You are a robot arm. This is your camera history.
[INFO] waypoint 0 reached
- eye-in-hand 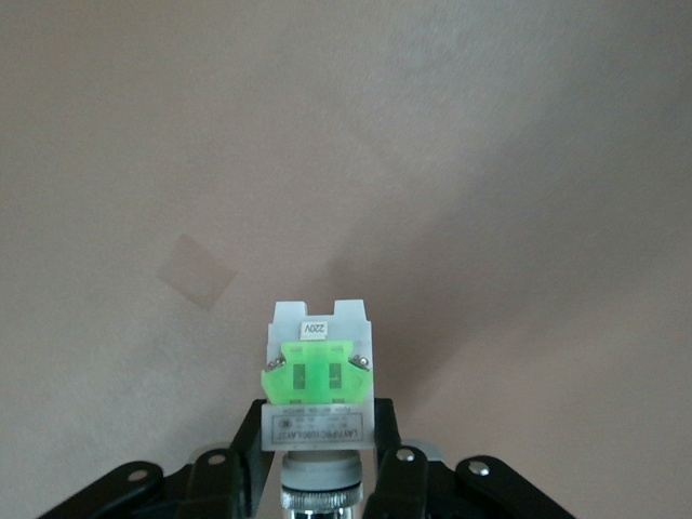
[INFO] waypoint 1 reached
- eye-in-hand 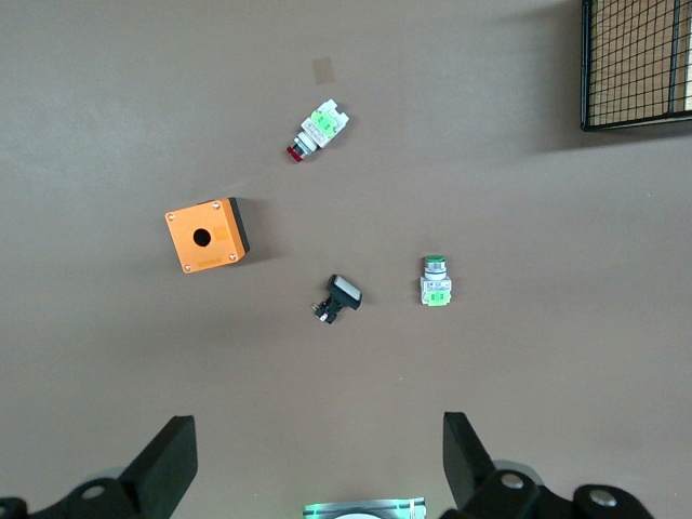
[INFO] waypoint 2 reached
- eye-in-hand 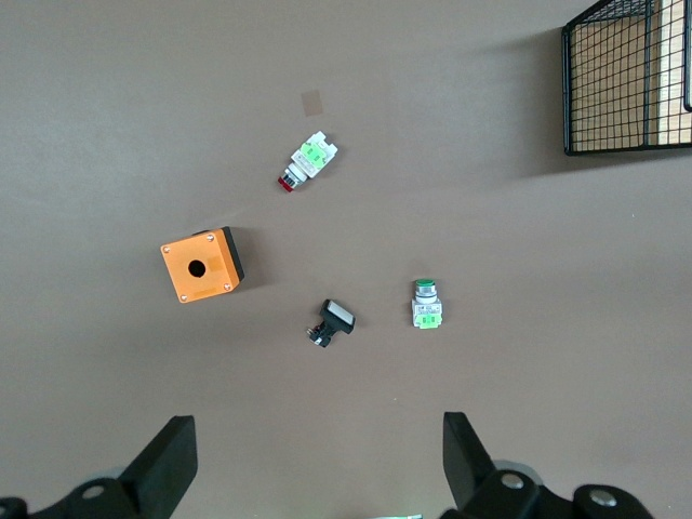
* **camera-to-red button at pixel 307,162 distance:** 52.8 centimetres
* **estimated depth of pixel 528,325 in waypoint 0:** 19.1 centimetres
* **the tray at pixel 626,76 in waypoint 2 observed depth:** 43.7 centimetres
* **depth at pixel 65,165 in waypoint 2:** 55.4 centimetres
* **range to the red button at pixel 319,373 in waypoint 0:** 14.5 centimetres
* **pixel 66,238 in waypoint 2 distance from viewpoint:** 57.6 centimetres
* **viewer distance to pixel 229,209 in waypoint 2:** 56.7 centimetres
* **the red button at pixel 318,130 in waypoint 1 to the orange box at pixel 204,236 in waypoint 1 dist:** 19.0 centimetres
